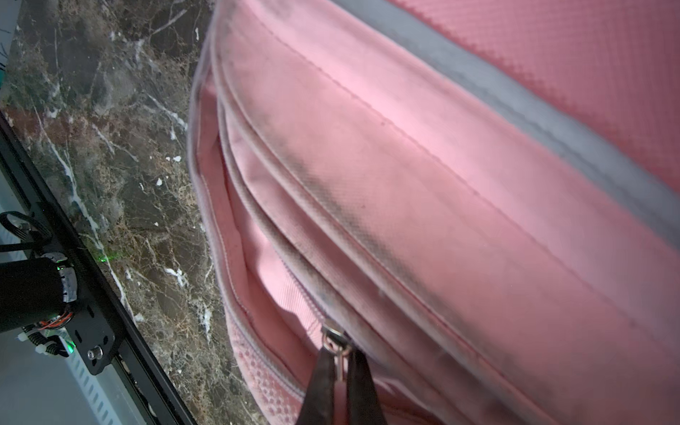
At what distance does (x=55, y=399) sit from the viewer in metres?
0.296

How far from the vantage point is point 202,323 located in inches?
8.21

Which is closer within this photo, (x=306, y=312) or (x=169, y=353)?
(x=306, y=312)

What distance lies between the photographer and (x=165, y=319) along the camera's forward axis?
0.226 m

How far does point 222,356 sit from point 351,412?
18.6cm

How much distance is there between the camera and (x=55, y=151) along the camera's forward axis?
28.3 centimetres

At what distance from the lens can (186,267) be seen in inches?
8.38

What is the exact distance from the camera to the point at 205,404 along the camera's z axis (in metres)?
0.210

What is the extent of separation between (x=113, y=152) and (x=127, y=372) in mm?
216

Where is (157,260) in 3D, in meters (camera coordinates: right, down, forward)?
(-0.174, 0.043, 0.227)

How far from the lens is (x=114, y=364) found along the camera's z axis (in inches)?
10.05

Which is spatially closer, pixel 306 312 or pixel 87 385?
pixel 306 312

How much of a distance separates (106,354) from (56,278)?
0.091m

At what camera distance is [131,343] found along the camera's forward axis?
0.244 metres

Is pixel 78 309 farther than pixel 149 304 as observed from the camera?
Yes

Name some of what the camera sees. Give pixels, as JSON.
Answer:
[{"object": "student bag", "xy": [406, 183]}]

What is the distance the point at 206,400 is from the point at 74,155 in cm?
28.7

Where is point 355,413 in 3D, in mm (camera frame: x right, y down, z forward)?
(4, 49, 61)
